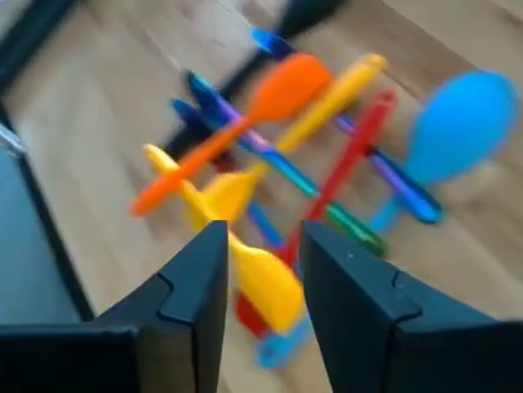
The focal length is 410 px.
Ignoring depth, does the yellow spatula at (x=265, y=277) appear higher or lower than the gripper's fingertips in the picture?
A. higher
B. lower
B
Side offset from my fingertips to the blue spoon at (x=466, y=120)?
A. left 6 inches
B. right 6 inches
B
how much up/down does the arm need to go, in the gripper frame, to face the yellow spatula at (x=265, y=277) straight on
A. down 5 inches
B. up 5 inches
A
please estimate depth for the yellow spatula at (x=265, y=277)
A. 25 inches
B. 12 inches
B
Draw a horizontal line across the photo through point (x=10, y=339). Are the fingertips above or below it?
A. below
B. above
B
